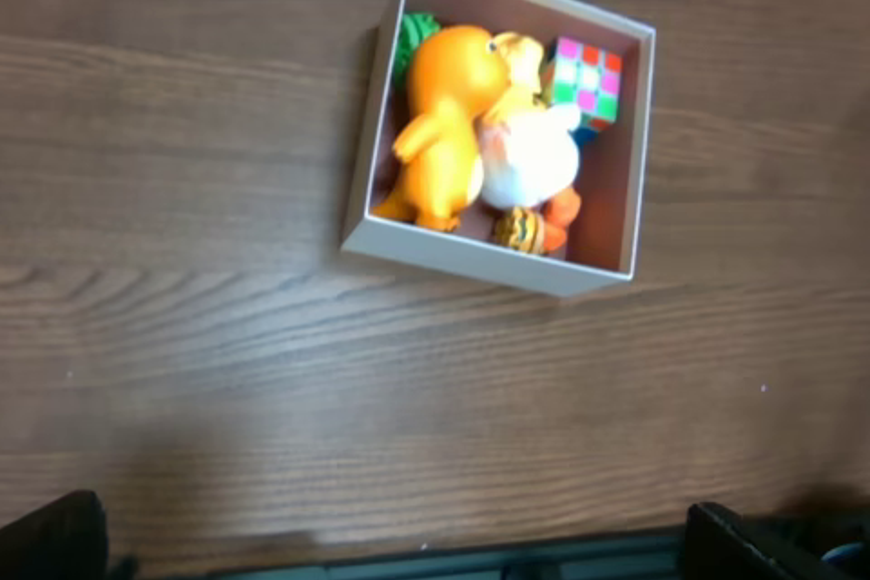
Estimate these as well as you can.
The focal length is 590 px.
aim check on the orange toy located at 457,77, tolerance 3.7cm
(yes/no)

No.

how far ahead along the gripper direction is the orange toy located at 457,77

34.4cm from the fingertips.

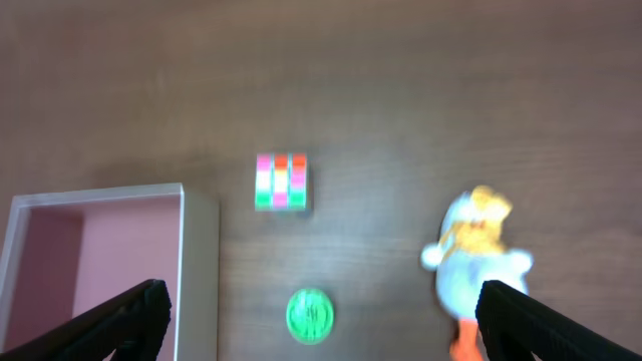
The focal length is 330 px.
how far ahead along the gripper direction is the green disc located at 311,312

18.2cm from the fingertips.

